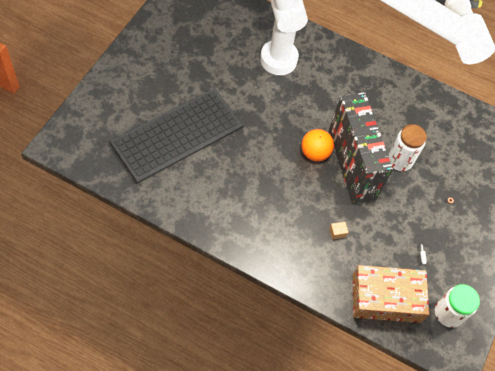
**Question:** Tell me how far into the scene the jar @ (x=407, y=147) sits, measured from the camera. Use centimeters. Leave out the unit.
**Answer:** 167

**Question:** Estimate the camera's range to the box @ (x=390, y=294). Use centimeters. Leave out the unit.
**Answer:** 155

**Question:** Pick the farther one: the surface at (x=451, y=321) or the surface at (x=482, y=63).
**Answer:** surface at (x=482, y=63)

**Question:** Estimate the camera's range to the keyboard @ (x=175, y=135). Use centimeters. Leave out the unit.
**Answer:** 174

